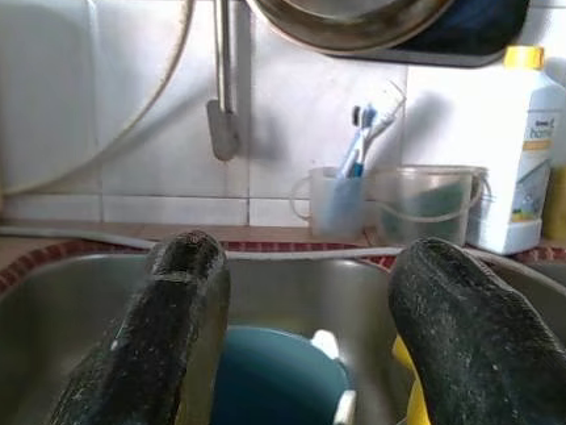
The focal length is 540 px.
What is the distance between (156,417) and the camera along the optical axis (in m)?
0.056

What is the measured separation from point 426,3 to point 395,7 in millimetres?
39

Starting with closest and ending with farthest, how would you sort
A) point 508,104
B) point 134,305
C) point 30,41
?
point 134,305 < point 508,104 < point 30,41

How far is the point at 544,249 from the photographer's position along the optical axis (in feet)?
2.070

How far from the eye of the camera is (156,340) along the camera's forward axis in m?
0.064

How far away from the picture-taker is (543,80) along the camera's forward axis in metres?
0.563

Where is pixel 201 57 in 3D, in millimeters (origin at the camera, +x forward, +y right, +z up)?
(630, -98, 186)

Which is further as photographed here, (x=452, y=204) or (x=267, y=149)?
(x=267, y=149)

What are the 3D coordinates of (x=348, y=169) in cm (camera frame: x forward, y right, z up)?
(60.5, 7.5, 5.0)

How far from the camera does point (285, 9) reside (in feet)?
1.872

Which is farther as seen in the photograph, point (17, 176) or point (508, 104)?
point (17, 176)

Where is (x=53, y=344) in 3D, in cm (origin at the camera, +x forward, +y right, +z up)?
(57.0, -25.4, -14.5)

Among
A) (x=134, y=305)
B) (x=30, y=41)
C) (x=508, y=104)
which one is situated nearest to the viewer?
(x=134, y=305)

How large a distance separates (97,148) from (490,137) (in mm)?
469

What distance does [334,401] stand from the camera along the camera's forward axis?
0.672 ft

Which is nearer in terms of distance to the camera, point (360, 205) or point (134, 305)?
point (134, 305)

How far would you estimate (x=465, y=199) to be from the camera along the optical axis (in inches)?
22.92

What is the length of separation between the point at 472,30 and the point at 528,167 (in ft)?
0.538

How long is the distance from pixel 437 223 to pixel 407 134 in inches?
5.70

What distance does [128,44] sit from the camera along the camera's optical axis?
0.627 metres

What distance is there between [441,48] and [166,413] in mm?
614

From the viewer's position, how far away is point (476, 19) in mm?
581
